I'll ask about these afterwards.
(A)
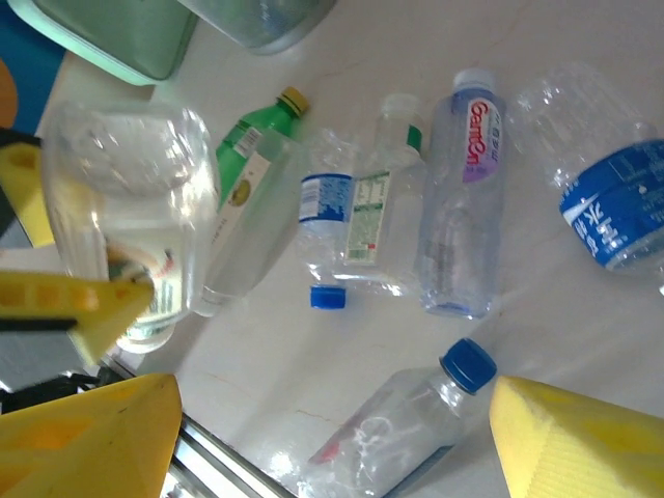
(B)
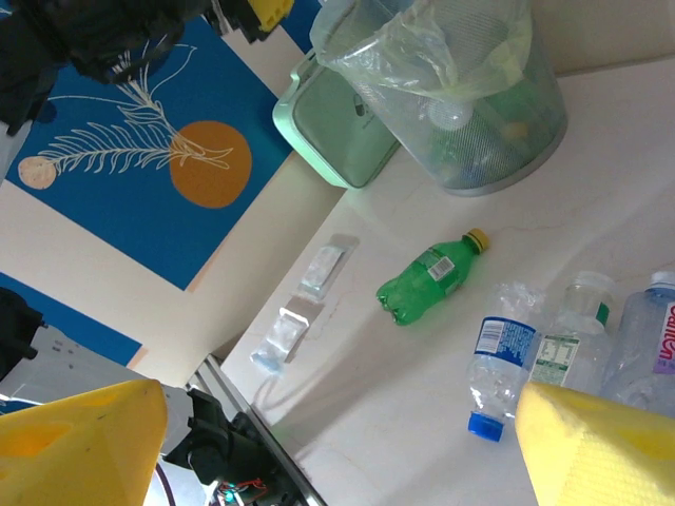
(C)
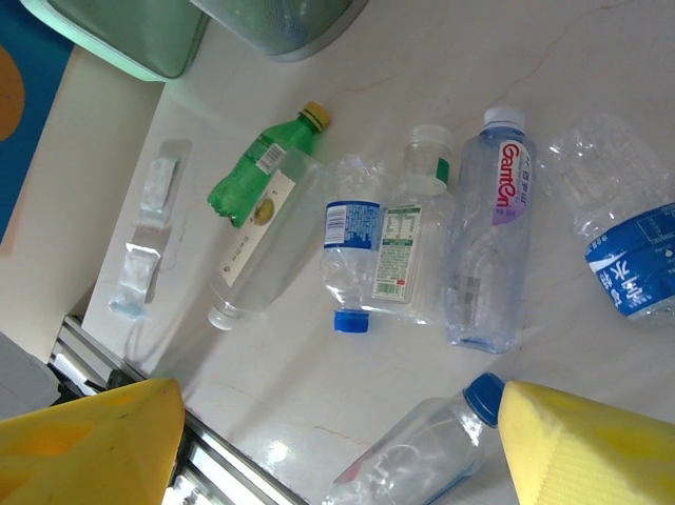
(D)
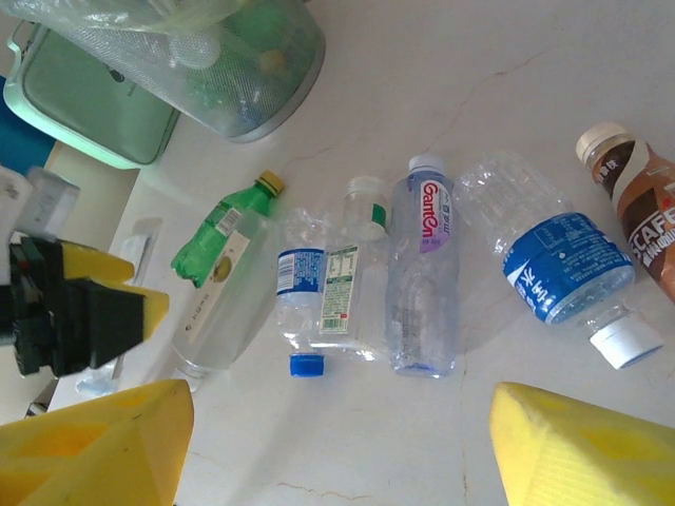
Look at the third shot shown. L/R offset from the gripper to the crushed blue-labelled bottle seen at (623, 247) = right 159 mm
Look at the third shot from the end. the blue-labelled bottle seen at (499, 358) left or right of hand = right
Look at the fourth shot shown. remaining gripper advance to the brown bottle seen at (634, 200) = 170 mm
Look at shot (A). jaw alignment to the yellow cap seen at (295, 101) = left 43 mm, then up 17 mm
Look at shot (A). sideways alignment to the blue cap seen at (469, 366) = right 84 mm
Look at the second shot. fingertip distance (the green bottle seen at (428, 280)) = 428 mm
